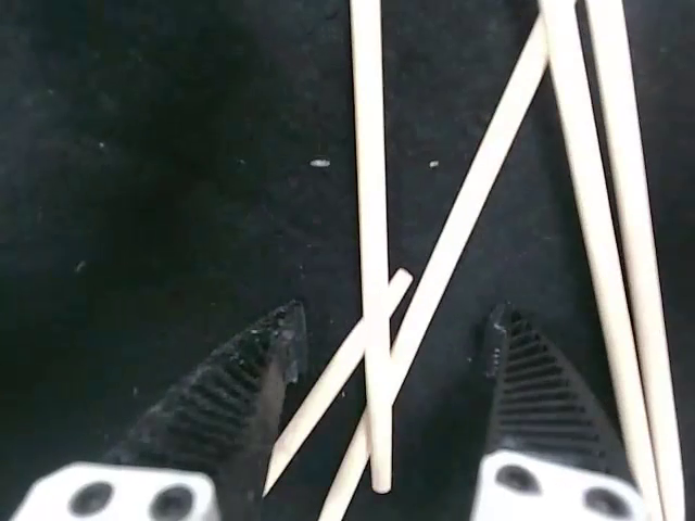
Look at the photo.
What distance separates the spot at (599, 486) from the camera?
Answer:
About 0.073 m
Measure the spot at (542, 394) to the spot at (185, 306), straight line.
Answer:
About 0.080 m
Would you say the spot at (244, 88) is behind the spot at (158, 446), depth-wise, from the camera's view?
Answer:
Yes
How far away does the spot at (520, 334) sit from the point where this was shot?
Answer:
About 0.106 m
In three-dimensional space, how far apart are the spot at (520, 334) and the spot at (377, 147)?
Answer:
About 0.051 m
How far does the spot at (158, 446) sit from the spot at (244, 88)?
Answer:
About 0.073 m
